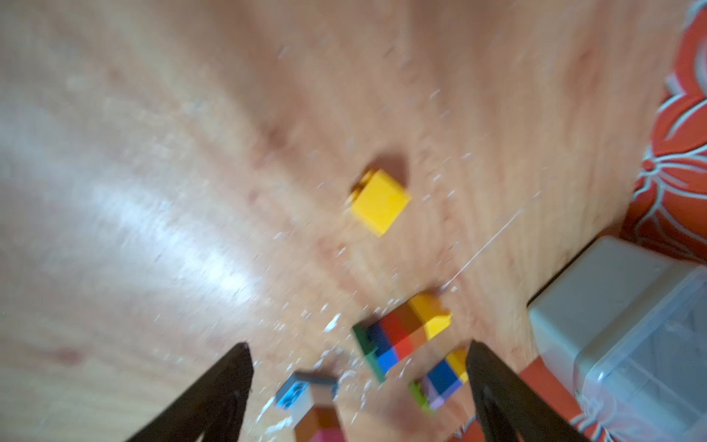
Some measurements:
- Is the yellow brick at [381, 200] more than 3 inches in width?
A. No
B. Yes
- A
- Estimate the camera's range to the yellow brick at [381, 200].
A. 3 inches
B. 7 inches
- B
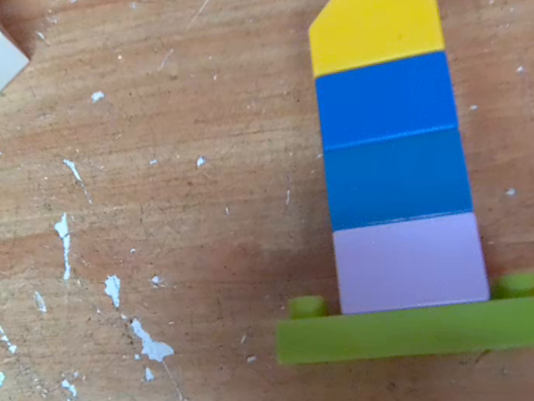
- Is the pink brick at [406, 264] more than 1.7 inches in width?
A. Yes
B. No
- B
- Estimate the camera's range to the pink brick at [406, 264].
A. 18 inches
B. 9 inches
C. 5 inches
D. 36 inches
- C
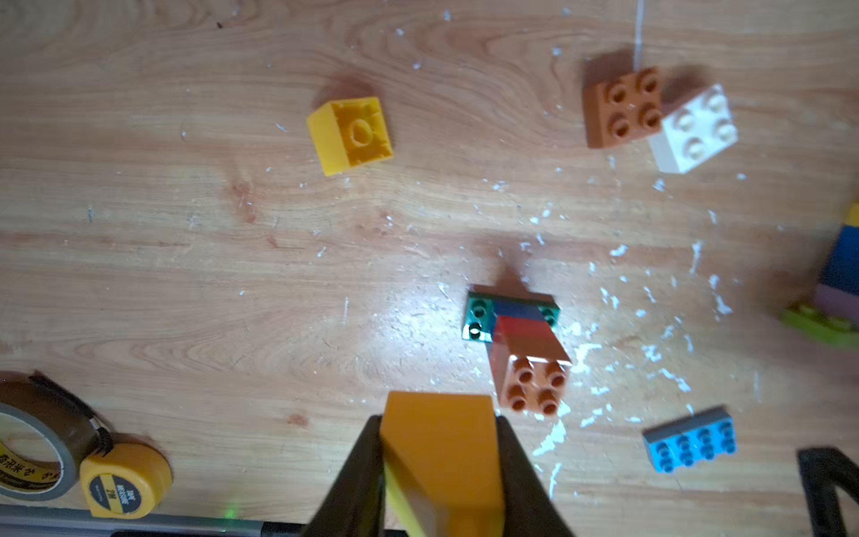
- Is the blue brick at [690, 441] more than 0.9 inches in width?
A. Yes
B. No
- A
- Estimate the camera's range to the yellow brick at [347, 127].
A. 2 inches
B. 3 inches
C. 6 inches
D. 1 inch
- C
